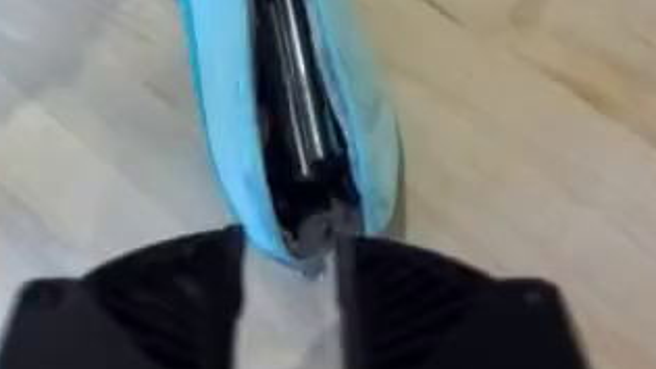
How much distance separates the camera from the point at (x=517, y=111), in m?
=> The point at (x=517, y=111) is at a depth of 0.410 m.
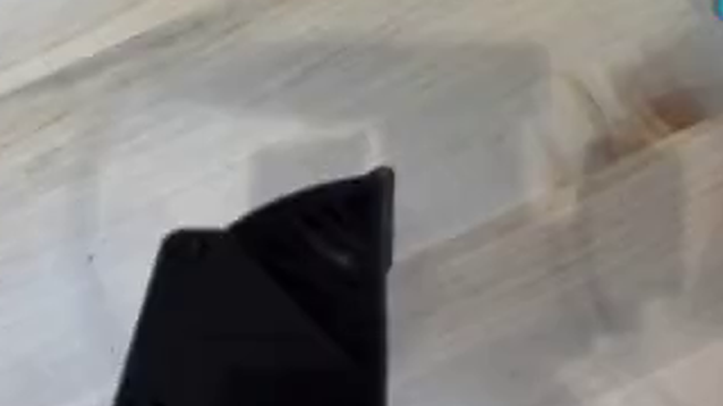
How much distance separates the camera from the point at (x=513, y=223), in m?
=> The point at (x=513, y=223) is at a depth of 0.361 m.
